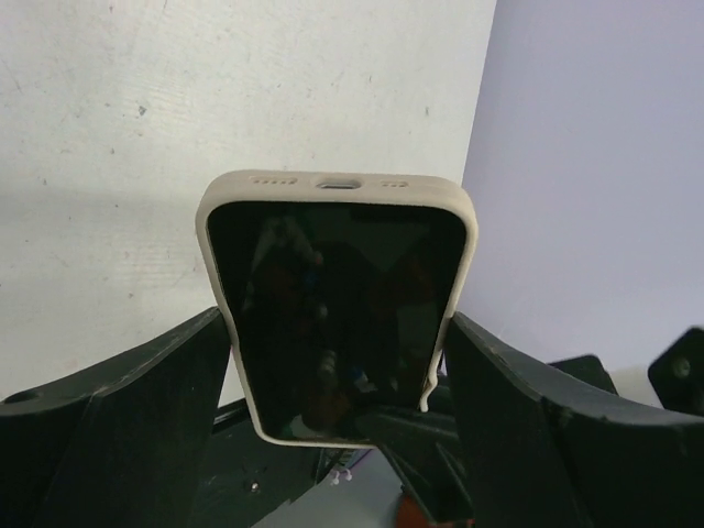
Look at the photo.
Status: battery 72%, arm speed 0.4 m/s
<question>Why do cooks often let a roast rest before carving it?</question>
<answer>Resting helps the meat keep more of its juices when it is cut.</answer>
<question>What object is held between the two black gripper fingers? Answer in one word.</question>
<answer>Phone</answer>
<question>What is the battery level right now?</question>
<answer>72%</answer>
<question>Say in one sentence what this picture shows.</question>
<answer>A black gripper is holding a smartphone in a pale case, with a scuffed white surface behind it.</answer>
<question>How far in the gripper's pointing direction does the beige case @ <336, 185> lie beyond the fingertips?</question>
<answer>7 mm</answer>
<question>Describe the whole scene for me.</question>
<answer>Two black gripper fingers hold a phone with a dark, reflective screen and a beige case. Behind it is a whitish surface with small marks and scuffs, next to a plain pale lavender-grey area on the right. More dark parts and a bit of something reddish show near the bottom.</answer>
